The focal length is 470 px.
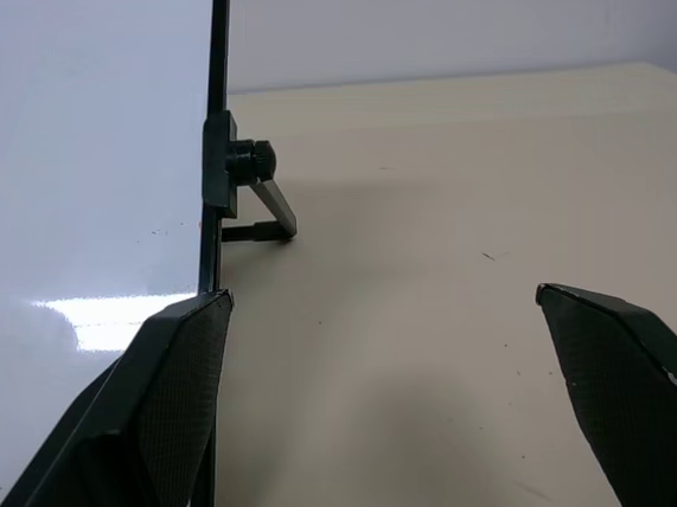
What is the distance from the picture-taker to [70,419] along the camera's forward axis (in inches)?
2.55

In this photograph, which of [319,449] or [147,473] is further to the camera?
[319,449]

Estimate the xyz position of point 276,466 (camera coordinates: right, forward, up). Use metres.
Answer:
(-0.021, 0.154, -0.071)

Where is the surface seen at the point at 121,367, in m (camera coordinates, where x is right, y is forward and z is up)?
(-0.032, 0.067, -0.017)

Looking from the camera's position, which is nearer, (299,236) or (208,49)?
(208,49)

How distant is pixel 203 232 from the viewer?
5.50 inches

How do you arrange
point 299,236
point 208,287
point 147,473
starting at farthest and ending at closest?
1. point 299,236
2. point 208,287
3. point 147,473

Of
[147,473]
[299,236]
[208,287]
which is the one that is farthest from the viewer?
[299,236]

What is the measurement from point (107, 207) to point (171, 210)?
0.071 feet

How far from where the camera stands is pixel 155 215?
0.148 meters

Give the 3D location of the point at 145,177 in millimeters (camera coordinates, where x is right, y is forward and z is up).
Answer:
(-64, 155, 25)

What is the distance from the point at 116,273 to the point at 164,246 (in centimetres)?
1.6

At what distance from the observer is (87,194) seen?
15.2cm

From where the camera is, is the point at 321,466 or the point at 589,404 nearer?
the point at 589,404

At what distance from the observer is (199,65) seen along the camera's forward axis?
0.169m

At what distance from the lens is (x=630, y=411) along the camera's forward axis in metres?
0.073

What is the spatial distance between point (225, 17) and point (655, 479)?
0.609 feet

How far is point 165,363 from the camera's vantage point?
6.8cm

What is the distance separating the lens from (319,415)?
17.1 cm

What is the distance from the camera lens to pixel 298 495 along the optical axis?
14.7 cm

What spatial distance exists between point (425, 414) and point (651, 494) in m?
0.106

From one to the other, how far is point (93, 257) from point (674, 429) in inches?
5.80

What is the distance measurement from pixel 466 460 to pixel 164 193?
13.4cm
